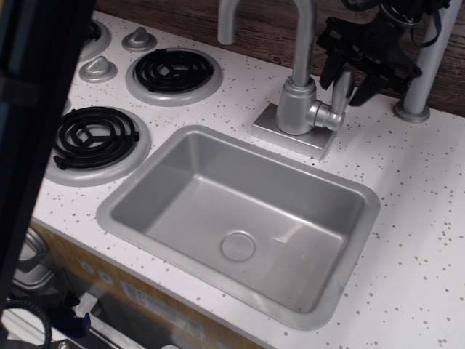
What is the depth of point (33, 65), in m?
0.14
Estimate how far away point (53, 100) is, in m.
0.15
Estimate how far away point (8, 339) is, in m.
0.26
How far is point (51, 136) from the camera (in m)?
0.15
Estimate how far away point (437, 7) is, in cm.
37.0
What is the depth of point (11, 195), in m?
0.15
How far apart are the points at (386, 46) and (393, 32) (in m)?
0.02
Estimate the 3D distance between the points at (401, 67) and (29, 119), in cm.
36.0
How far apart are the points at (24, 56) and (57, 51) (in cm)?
1.1
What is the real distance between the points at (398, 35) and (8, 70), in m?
0.34
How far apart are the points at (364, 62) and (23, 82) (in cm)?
36.2
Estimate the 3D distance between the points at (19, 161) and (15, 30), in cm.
4.3
